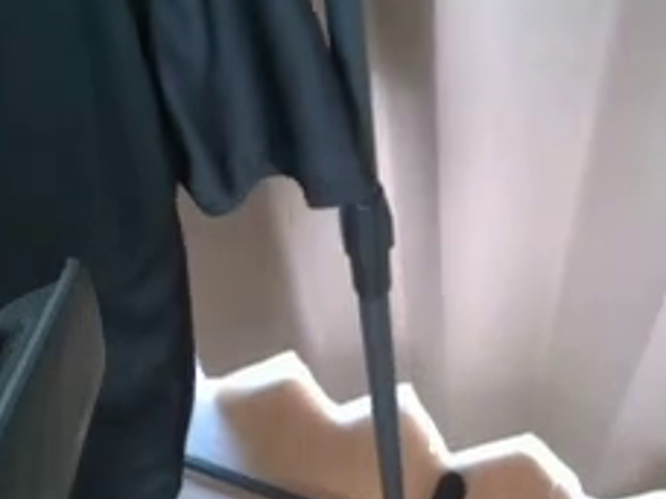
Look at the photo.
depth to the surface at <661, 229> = 829 mm
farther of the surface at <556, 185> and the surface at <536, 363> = The surface at <536, 363>
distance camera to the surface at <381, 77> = 844 mm
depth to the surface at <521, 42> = 750 mm
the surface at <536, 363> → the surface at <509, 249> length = 216 mm
